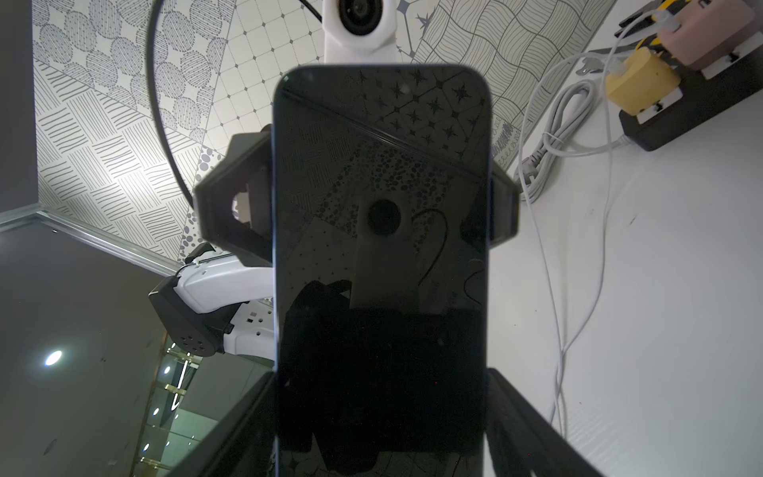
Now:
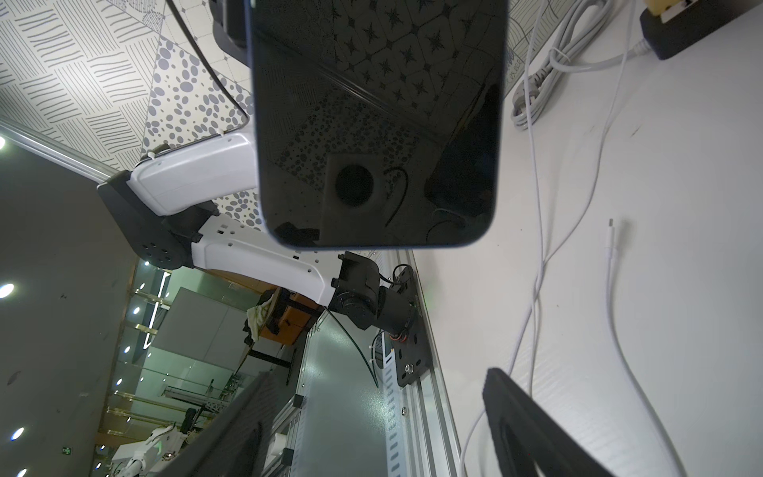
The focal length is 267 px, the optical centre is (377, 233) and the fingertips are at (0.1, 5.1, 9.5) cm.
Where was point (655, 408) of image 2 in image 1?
out of view
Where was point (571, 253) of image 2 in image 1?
[588, 345]
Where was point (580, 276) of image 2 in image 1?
[600, 373]
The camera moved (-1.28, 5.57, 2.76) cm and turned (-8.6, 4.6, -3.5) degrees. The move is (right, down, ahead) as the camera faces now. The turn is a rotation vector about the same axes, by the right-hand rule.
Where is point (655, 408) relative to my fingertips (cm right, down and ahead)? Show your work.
Match in image 1: out of view, so can't triangulate
Estimated depth ≈ 17.2 cm
Right of the camera ≈ 18.0 cm
Down from the camera ≈ 10.5 cm
Offset = (right, down, depth) - fingertips = (18.0, 10.5, 17.2) - (0.1, 5.1, 9.5) = (17.9, 5.4, 7.7) cm
Is that point where the fingertips would close? no
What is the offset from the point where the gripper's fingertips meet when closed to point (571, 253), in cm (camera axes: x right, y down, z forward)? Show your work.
Match in image 1: (588, 345)
Lens distortion: small, but non-square pixels can throw off triangulation
Estimated depth ≈ 26.7 cm
Right of the camera = (x - centre x) × depth / focal length = (571 - 377) × 26.7 / 267 = 19.4 cm
Down from the camera = (y - centre y) × depth / focal length = (253 - 233) × 26.7 / 267 = 2.0 cm
Offset = (right, down, depth) - fingertips = (19.4, 2.0, 26.7) - (0.1, 5.1, 9.5) = (19.3, -3.1, 17.2) cm
Is that point where the fingertips would close? no
